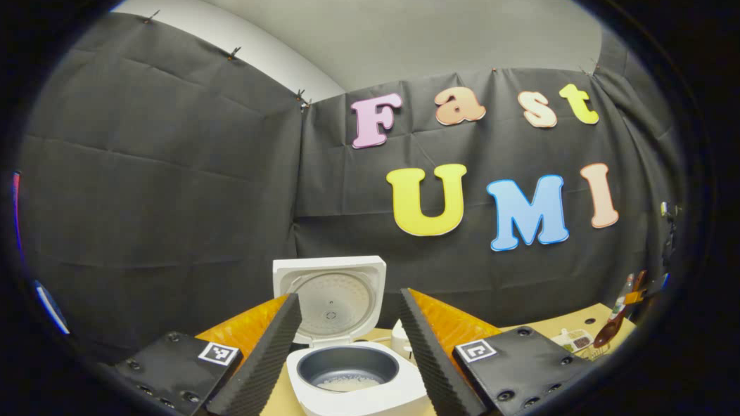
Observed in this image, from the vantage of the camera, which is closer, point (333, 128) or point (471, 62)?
point (333, 128)

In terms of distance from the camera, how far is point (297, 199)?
1233 mm

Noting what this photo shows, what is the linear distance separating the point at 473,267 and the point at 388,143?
2.524 ft

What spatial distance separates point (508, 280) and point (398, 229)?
1.788 ft

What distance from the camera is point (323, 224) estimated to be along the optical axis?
3.687 ft

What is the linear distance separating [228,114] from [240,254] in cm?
74.8

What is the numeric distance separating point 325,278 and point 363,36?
8.879 ft

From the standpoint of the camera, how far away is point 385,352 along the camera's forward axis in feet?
1.464

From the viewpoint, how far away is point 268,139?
107.8cm

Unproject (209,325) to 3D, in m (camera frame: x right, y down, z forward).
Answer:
(-0.638, 0.574, 0.633)

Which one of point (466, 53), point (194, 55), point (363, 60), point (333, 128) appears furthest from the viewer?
point (363, 60)

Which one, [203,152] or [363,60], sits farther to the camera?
[363,60]

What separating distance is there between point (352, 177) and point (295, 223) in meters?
0.436

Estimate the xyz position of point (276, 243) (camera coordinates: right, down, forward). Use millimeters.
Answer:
(-484, 217, 1084)

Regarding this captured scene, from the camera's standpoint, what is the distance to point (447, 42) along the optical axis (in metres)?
1.718

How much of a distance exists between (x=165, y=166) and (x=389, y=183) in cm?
95.5

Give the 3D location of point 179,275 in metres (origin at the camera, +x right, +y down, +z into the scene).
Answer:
(-0.685, 0.302, 0.565)

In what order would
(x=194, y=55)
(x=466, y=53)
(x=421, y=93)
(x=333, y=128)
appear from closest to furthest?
(x=194, y=55) < (x=421, y=93) < (x=333, y=128) < (x=466, y=53)

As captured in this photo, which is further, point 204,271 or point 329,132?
point 329,132

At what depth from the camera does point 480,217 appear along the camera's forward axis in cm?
83.8

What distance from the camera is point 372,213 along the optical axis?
1034 millimetres

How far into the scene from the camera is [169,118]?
0.528 metres

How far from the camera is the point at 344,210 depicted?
1.094 metres
